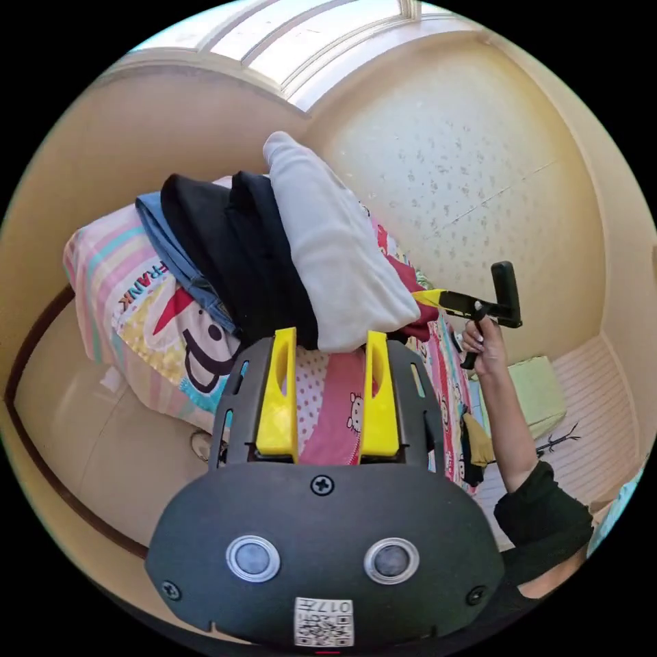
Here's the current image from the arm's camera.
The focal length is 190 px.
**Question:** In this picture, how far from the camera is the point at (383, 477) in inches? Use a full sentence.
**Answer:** In camera coordinates, the point at (383, 477) has a depth of 1.8 in.

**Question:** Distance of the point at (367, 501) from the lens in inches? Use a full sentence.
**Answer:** The camera is separated from the point at (367, 501) by 1.6 in.

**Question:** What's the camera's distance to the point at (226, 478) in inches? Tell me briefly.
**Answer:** The point at (226, 478) sits 1.8 in from the camera.

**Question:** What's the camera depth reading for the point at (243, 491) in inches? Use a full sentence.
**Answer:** From the viewpoint of this photo, the point at (243, 491) is 1.7 in away.

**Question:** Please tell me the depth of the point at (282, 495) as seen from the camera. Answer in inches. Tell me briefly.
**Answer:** The depth at the point at (282, 495) is 1.7 in.

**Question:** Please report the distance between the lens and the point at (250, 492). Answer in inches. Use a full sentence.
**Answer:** In this image, the depth of the point at (250, 492) is roughly 1.7 in.

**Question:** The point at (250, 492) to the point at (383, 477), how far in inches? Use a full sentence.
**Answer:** A string stretched from the point at (250, 492) to the point at (383, 477) would measure 1.5 in.

